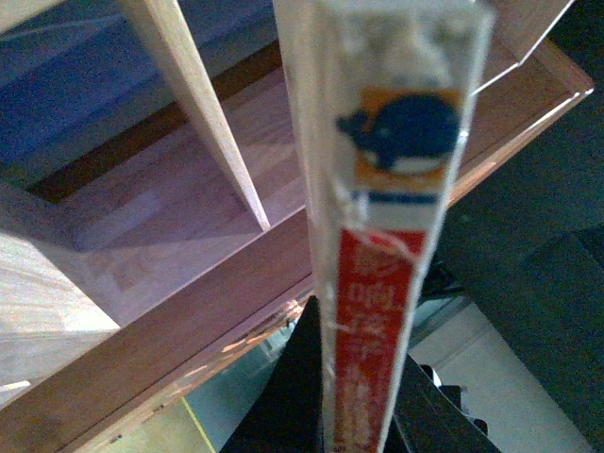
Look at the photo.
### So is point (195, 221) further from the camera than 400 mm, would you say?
Yes.

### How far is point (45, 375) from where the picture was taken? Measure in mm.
649 mm.

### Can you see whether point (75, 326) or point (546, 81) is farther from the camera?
Point (546, 81).

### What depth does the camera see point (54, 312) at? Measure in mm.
527 mm.

